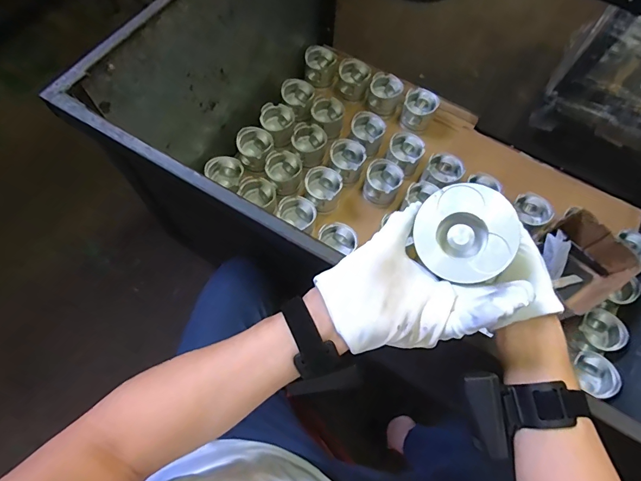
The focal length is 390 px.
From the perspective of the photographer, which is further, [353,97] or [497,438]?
[353,97]

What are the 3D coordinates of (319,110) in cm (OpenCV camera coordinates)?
(-0.3, -36.1, 107.4)

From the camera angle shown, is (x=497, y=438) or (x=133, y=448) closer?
(x=133, y=448)

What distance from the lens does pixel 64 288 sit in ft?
3.886

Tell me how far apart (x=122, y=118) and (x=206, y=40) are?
236mm

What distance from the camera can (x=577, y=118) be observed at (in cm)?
120.5

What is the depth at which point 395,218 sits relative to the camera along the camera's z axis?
0.368 metres

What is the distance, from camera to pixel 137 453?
0.977 feet

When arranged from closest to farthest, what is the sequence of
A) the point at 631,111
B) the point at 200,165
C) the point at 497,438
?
the point at 497,438 → the point at 200,165 → the point at 631,111

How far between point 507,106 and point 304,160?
37.77 inches

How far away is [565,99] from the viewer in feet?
3.913

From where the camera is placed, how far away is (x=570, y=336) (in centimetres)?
84.6

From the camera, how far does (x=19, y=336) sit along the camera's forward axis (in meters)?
1.150

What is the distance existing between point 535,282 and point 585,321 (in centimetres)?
63.5

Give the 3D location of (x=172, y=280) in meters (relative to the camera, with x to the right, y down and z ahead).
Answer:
(-0.468, 0.126, 1.224)

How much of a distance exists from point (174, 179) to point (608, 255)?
1.061 m

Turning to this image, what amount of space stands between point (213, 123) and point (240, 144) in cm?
10.5

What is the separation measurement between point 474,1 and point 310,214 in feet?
4.893

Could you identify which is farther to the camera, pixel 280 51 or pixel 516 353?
pixel 280 51

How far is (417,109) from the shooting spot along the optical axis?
3.533 feet

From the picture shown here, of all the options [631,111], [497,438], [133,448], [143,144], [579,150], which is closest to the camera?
[133,448]

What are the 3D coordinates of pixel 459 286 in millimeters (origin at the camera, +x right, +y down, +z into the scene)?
(126, 42, 350)

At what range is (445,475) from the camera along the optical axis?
1.901ft
